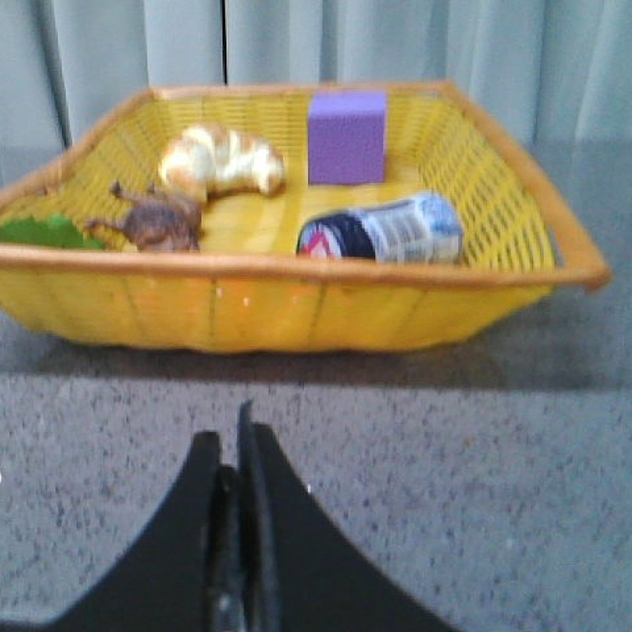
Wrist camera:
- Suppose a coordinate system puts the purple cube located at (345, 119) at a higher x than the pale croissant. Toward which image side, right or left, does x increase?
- Right
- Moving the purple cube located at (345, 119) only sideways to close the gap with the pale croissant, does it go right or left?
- Left
